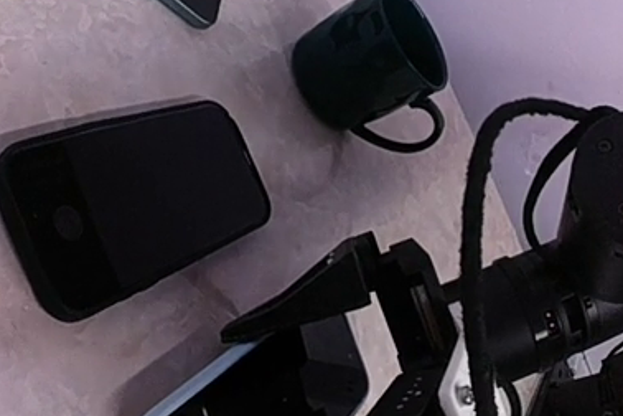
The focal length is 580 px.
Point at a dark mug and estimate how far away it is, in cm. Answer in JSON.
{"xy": [371, 61], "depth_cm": 38.4}
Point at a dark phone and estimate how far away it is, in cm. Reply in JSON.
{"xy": [111, 203], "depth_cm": 23.3}
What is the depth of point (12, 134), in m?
0.21
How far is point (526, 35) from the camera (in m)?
0.73
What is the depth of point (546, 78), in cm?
73.2
